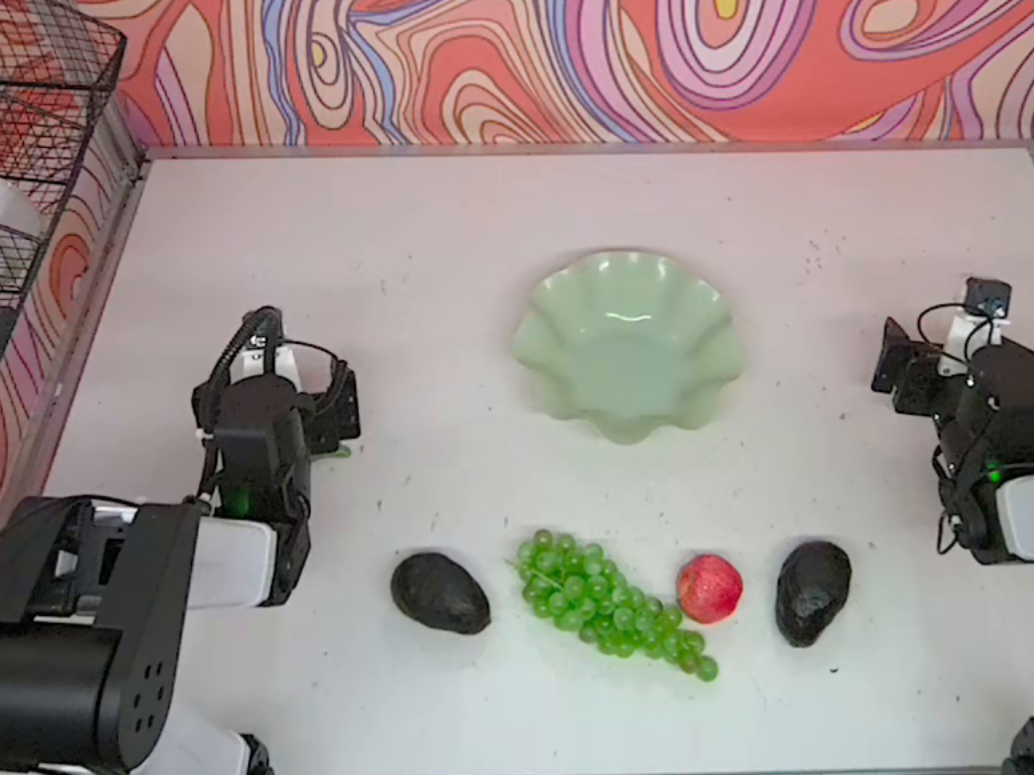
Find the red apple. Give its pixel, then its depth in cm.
(709, 586), 83.4 cm
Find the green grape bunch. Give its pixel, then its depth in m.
(570, 580), 0.828 m
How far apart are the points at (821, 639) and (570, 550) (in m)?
0.23
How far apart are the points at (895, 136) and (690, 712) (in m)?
0.78
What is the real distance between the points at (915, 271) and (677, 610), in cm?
50.5
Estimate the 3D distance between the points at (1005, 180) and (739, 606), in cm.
69.0
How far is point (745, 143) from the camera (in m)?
1.27
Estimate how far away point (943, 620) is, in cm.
87.9
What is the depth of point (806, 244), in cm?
114.8
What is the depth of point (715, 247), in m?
1.14
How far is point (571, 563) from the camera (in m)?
0.86
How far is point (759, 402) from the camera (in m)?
1.01
